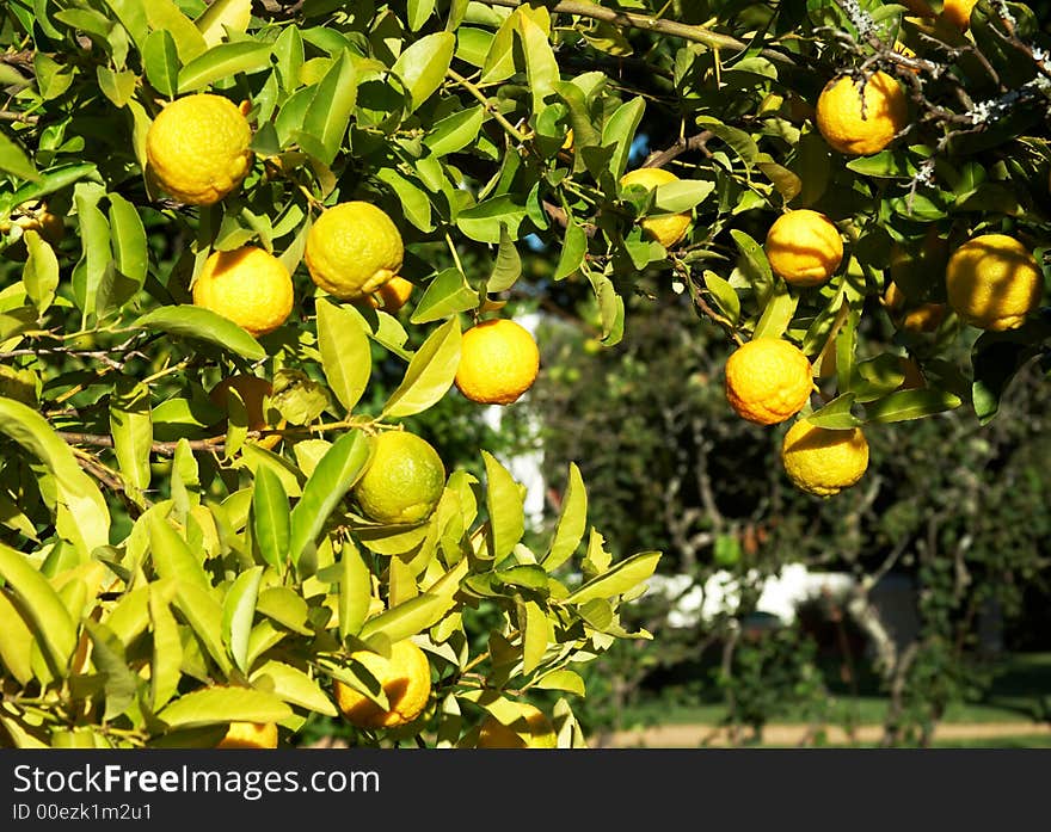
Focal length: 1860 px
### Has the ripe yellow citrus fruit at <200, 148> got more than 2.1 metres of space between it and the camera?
no

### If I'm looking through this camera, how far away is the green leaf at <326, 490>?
about 1.24 metres

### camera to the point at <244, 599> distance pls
about 1.19 metres

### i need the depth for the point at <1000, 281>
about 1.35 metres

